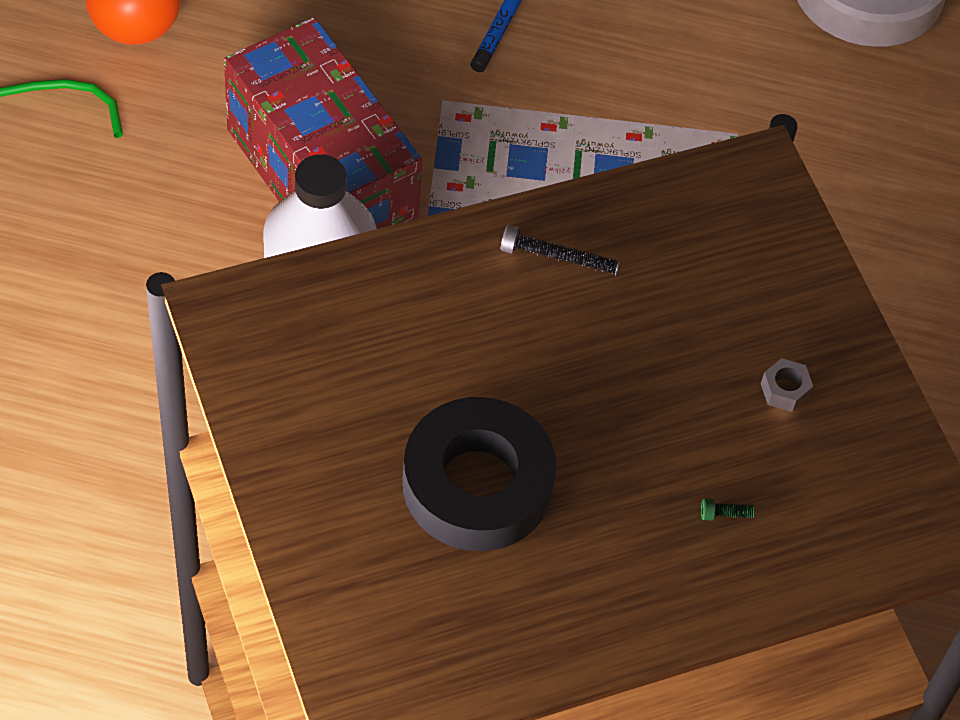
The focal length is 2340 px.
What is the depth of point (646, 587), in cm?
98.4
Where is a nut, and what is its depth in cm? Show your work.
Position in the image: (792, 375)
Edges: (763, 378), (810, 392)
Apparent size = √((810 − 763)² + (392 − 378)²) = 49 px
True size ≈ 2.1 cm
Distance from the camera = focal length × true size / apparent size = 2340 × 2.1 / 49 = 100.3 cm
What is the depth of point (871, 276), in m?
1.597
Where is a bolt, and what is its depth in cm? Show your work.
Position in the image: (555, 251)
Edges: (503, 237), (618, 266)
Apparent size = √((618 − 503)² + (266 − 237)²) = 119 px
True size ≈ 5.3 cm
Distance from the camera = focal length × true size / apparent size = 2340 × 5.3 / 119 = 104.2 cm
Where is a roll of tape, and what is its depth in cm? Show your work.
Position in the image: (469, 511)
Edges: (479, 397), (479, 550)
Apparent size = 550 − 397 = 153 px
True size ≈ 6.7 cm
Distance from the camera = focal length × true size / apparent size = 2340 × 6.7 / 153 = 102.5 cm
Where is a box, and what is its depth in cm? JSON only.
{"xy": [319, 113], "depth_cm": 153.9}
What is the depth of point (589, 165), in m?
1.631
